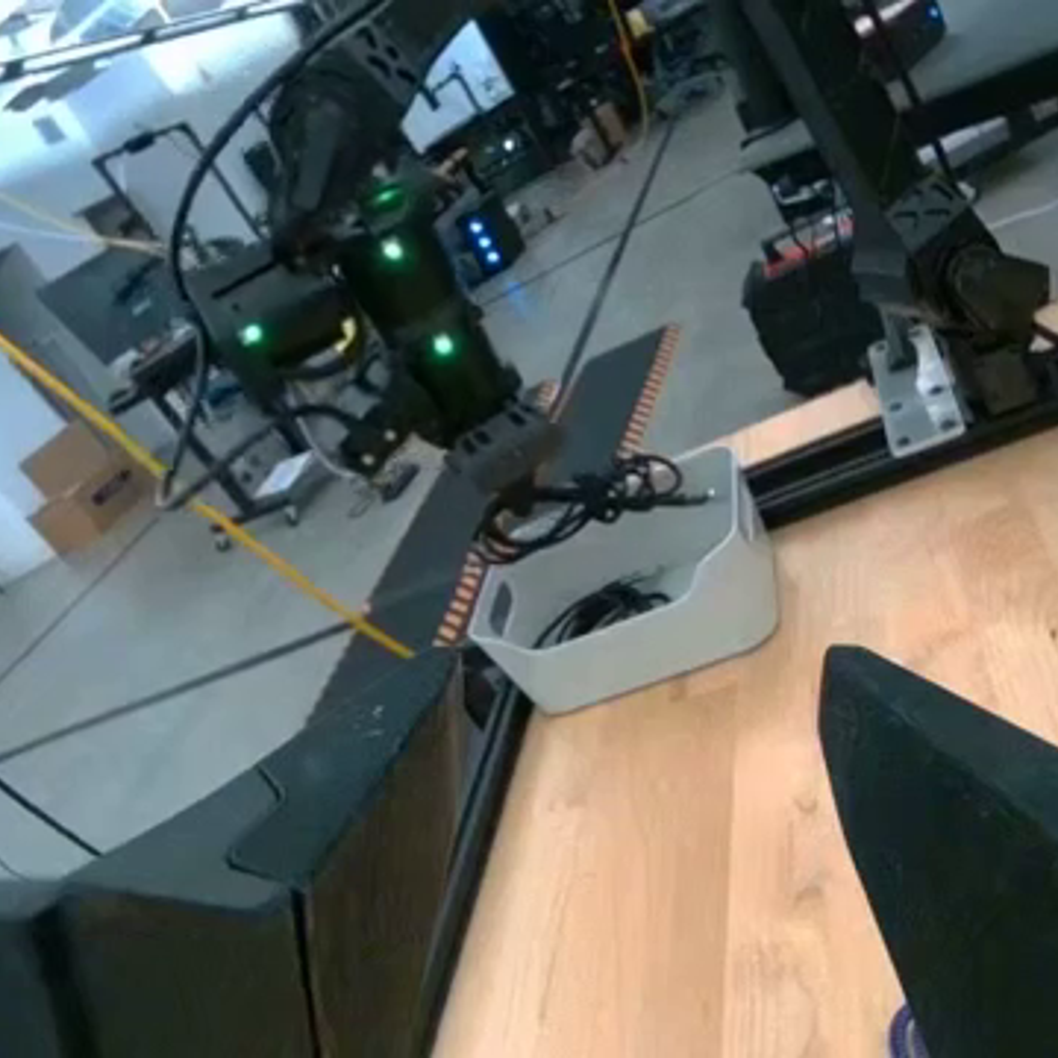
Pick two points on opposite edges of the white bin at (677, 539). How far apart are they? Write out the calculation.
Actual span ≈ 19.2 cm
Edges: (498, 663), (763, 530)
Span in the image = √((763 - 498)² + (663 - 530)²) = 297 px
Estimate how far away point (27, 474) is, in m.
5.71
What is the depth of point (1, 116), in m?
5.01
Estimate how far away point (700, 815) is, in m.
0.51
